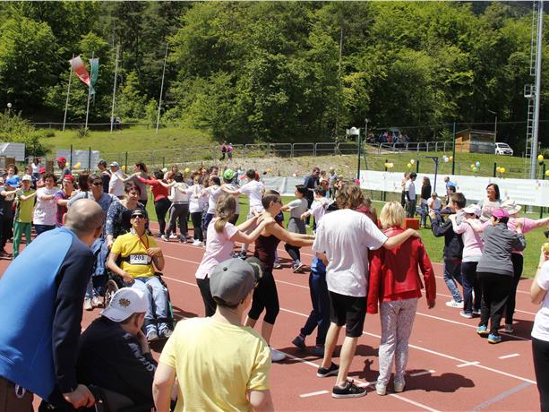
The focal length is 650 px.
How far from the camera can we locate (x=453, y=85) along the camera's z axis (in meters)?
75.6

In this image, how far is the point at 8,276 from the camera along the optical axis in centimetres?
362

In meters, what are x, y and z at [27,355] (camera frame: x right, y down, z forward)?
(-1.32, 0.80, 3.49)

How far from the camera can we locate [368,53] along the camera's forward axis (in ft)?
231

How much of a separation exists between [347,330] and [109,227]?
389cm

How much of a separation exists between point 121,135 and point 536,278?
58.5 metres

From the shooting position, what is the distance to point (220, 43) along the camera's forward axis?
7037cm

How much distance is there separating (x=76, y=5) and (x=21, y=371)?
82858 millimetres

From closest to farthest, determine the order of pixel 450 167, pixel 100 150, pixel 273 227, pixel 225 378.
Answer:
pixel 225 378
pixel 273 227
pixel 450 167
pixel 100 150

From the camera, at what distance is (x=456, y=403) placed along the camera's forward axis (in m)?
6.15

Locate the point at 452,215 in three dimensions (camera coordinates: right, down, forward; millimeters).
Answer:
(2649, 140, 9541)

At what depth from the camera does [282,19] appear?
66.4 meters

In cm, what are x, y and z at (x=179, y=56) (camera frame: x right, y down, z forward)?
(-1058, -1664, 7244)

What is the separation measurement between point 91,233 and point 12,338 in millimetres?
698

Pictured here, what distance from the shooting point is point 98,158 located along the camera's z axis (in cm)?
4548

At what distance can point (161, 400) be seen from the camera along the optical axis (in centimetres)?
323

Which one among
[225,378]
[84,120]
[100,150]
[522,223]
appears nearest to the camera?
[225,378]

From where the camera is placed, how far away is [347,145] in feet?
174

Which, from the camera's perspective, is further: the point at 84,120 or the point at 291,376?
the point at 84,120

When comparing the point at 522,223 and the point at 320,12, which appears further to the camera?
the point at 320,12

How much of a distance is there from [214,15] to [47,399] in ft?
236

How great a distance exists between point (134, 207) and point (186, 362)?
5.97 meters

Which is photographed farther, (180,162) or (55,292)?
(180,162)
